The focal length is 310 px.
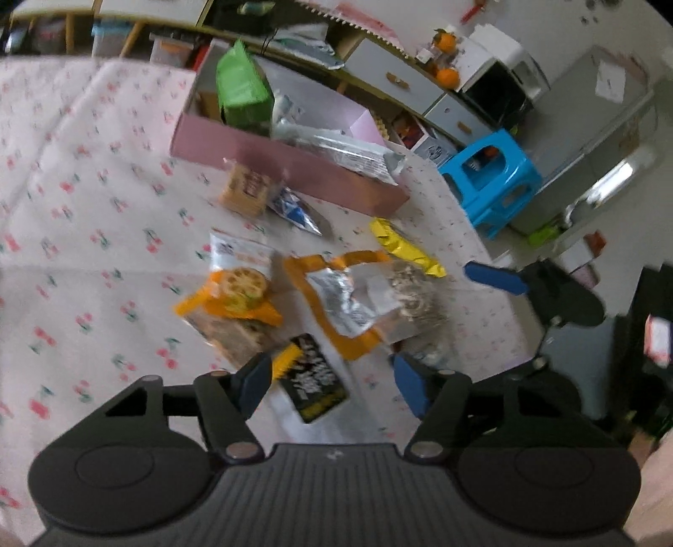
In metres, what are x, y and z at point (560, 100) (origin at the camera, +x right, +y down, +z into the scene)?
(1.397, -1.146, 1.286)

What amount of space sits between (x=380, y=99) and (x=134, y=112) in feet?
4.58

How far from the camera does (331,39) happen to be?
3.106 feet

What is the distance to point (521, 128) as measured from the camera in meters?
1.44

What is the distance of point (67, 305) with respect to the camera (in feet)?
0.43

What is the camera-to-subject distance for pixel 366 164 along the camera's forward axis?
0.867 feet

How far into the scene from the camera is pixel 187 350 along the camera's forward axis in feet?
0.54

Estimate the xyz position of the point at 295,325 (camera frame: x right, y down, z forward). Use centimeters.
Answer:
(-2.7, 2.7, 21.5)

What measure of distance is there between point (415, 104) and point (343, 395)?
1326 millimetres

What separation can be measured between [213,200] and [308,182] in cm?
9.6

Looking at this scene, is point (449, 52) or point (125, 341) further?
point (449, 52)

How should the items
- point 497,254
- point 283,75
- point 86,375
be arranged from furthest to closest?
point 497,254 > point 283,75 > point 86,375

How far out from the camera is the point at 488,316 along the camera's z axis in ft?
1.28

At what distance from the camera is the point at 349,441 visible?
189 mm

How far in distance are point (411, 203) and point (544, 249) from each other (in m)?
2.53

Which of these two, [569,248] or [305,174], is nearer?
[305,174]

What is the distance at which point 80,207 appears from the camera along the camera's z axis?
0.16 m

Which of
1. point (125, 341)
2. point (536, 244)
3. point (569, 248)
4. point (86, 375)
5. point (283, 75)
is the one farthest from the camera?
point (569, 248)

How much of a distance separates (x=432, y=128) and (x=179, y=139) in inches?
55.84

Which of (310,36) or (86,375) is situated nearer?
(86,375)

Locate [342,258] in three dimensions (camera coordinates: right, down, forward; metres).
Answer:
(0.006, -0.021, 0.236)

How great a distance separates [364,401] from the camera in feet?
0.70

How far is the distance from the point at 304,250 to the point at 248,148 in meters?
0.10
